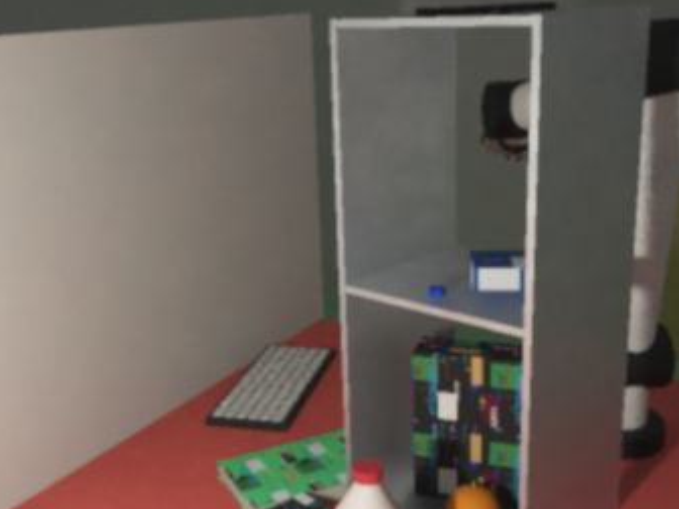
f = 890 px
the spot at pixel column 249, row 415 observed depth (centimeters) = 135
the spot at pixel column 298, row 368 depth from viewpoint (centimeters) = 151
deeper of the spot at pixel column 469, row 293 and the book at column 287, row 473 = book at column 287, row 473
